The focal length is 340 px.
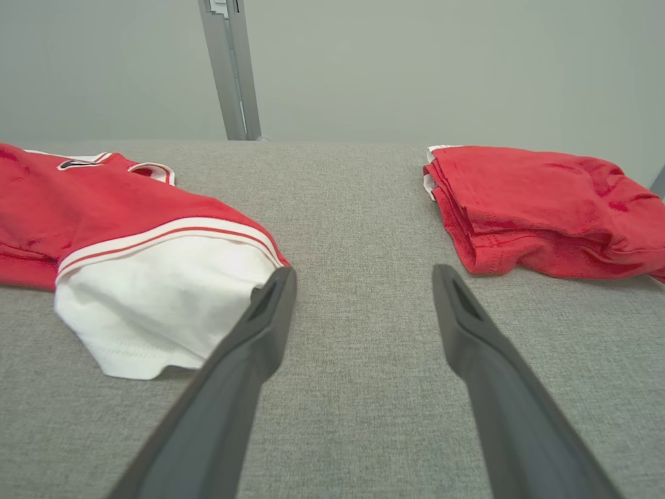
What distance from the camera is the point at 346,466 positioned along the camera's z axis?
0.506 ft

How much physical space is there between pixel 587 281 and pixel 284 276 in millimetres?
243

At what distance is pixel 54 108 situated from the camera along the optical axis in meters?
0.623

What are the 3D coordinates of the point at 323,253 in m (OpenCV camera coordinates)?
(-0.007, 0.003, 0.250)

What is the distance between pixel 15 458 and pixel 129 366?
59mm

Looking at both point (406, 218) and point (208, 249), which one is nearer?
point (208, 249)

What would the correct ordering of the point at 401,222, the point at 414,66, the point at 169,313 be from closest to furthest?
the point at 169,313 → the point at 401,222 → the point at 414,66

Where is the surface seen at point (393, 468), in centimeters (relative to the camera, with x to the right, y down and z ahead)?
(2.8, 10.1, 15.4)

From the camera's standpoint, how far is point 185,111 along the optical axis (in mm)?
632

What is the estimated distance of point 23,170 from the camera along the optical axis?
0.798 ft

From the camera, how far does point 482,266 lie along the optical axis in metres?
0.228

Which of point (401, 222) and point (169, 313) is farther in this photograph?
point (401, 222)

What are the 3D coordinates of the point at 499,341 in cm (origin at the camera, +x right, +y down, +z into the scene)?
(3.9, 2.2, 7.7)

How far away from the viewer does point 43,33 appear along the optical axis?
549 mm

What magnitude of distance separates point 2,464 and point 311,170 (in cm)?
28.9

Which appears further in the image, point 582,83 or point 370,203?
point 582,83

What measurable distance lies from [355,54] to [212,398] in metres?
0.618

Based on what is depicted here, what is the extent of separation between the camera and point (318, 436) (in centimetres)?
16.3

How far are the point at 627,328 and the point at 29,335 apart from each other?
1.217 feet

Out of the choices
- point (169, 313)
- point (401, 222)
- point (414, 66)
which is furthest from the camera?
point (414, 66)

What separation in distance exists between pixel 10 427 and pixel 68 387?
28 mm

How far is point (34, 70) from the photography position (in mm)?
583

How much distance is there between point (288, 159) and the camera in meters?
0.359
